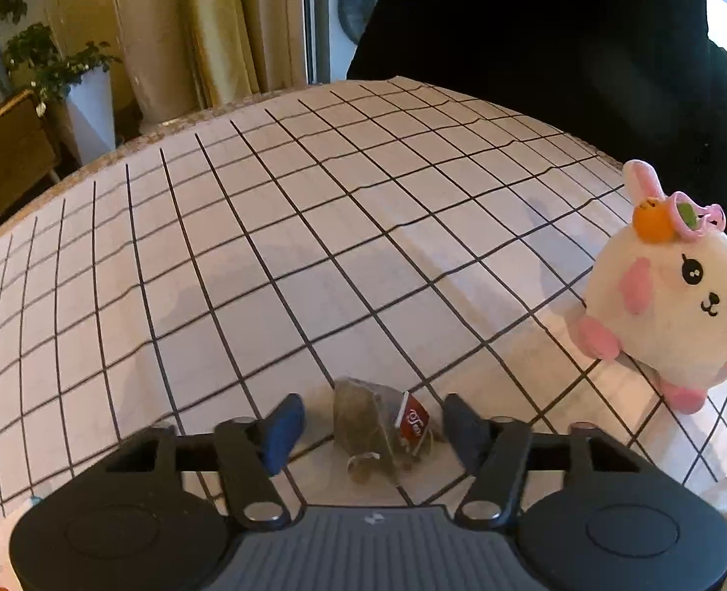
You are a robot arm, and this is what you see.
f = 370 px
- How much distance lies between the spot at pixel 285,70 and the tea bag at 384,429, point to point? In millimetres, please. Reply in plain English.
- The segment joining the spot at pixel 285,70 and the tea bag at 384,429 has a length of 1482 mm.
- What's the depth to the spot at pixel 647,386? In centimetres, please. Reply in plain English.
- The spot at pixel 647,386 is at a depth of 17 cm.
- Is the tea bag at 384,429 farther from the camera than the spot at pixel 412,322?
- No
